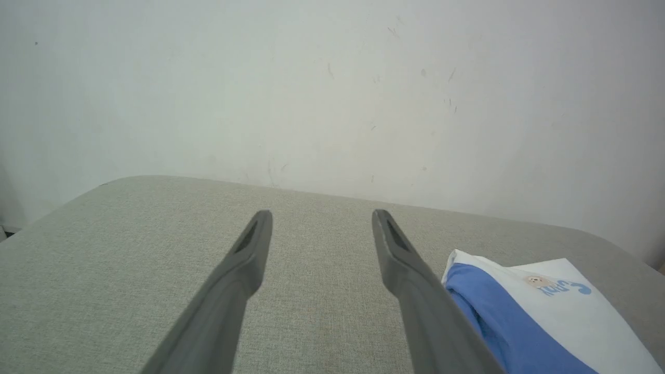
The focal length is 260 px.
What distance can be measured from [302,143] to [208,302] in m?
0.570

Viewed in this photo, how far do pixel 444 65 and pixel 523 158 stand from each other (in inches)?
12.88

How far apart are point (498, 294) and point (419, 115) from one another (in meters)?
0.452

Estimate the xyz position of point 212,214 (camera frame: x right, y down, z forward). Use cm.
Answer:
(-17.5, 5.0, 38.2)

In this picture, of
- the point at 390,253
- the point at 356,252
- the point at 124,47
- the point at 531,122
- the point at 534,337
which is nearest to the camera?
the point at 390,253

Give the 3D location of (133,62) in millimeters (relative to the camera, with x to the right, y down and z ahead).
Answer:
(-421, -256, 534)

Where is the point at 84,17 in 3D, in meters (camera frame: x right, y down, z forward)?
(-0.501, -0.336, 0.490)

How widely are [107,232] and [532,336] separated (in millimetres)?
463

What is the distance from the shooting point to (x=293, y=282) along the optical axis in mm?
273

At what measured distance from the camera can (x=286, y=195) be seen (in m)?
0.471

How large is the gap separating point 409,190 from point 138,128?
0.689m

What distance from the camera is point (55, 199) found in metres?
0.690

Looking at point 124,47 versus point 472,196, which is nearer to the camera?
point 124,47

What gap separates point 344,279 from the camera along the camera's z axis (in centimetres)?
28.5

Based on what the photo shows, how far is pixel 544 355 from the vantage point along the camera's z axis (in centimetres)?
18.3

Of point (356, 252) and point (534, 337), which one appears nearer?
point (534, 337)

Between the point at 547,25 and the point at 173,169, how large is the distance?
0.914 m

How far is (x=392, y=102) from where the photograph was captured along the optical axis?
0.572 meters

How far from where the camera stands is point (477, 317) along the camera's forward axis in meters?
0.207

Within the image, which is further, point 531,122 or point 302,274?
point 531,122

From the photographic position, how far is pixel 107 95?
0.564 metres

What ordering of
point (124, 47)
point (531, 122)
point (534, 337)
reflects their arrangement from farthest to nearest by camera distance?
1. point (531, 122)
2. point (124, 47)
3. point (534, 337)

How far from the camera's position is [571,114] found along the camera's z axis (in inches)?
22.99
